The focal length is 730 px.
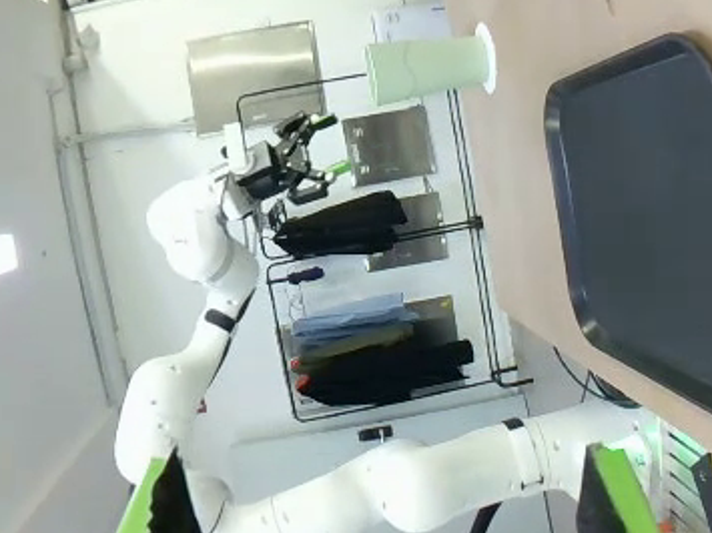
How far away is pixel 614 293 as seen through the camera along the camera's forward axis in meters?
0.647

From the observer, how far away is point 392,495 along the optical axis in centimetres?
90.6

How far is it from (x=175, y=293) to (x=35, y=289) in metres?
1.060

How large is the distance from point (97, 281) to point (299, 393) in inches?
55.63

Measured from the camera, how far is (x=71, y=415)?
351.8 cm

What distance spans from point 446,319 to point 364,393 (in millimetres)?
687

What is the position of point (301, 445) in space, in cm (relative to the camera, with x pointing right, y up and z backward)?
(-34.6, -113.8, -450.8)

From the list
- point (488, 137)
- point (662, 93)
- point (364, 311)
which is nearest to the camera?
point (662, 93)

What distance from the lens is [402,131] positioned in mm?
4254

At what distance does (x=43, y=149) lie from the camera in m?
3.722

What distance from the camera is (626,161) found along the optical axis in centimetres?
56.7

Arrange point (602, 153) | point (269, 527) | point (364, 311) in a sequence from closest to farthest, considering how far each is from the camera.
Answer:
point (602, 153)
point (269, 527)
point (364, 311)

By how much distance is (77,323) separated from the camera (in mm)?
3859

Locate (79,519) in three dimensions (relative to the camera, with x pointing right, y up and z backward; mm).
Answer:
(-1387, -1264, -3305)

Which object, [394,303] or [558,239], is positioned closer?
[558,239]

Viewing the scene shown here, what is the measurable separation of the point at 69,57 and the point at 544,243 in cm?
407.8

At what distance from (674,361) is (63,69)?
4.271m

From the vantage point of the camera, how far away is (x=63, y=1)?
13.109 feet

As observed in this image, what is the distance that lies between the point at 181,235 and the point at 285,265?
10.842 feet

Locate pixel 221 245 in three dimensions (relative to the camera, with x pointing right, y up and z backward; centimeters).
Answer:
(-19.9, 3.1, -106.3)

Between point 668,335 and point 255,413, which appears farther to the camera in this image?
point 255,413

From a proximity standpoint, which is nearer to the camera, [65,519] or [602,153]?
[602,153]

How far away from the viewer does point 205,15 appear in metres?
4.167
